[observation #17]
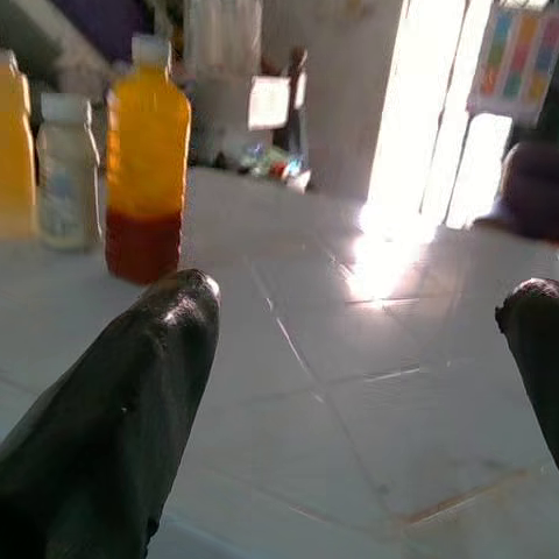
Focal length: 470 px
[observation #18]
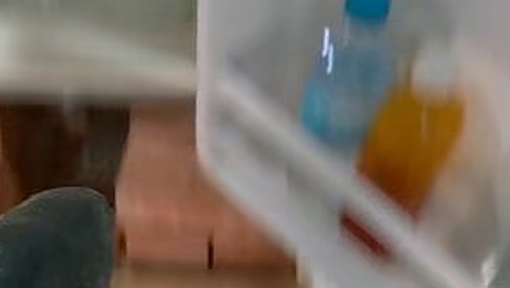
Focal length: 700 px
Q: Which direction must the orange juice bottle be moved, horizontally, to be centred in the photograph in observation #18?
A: left
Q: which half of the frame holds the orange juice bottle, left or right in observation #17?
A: left
